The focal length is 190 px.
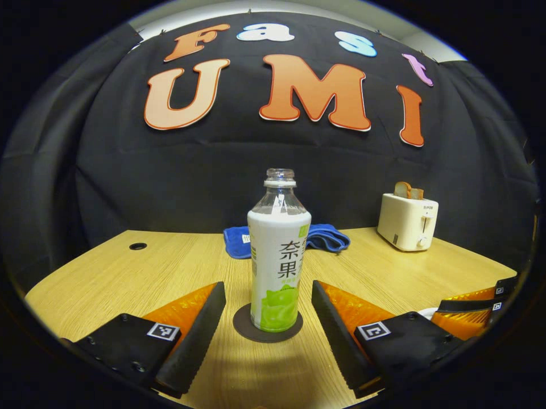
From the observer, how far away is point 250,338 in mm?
147

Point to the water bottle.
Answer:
(278,255)

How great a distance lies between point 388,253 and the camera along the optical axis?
0.410m

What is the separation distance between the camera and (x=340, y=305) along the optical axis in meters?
0.101

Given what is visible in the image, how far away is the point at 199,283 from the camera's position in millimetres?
281

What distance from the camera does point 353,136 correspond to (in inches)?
19.87

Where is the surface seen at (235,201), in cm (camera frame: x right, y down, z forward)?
(-10.9, -1.0, 51.6)

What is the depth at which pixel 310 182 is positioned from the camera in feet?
1.727

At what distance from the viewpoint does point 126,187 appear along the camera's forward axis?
46.0cm

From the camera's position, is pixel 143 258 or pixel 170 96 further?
pixel 170 96

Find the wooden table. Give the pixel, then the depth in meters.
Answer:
[130,272], 0.264 meters

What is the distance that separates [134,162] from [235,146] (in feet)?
1.127

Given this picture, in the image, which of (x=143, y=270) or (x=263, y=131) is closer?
(x=143, y=270)

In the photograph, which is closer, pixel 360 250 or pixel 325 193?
pixel 360 250

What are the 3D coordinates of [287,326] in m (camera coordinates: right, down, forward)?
(0.018, 0.156, 0.160)

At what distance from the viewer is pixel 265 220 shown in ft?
0.430

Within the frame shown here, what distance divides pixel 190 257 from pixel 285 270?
0.325 metres

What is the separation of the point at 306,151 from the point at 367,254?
14.31 inches

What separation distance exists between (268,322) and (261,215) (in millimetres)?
134

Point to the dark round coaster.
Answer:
(267, 337)
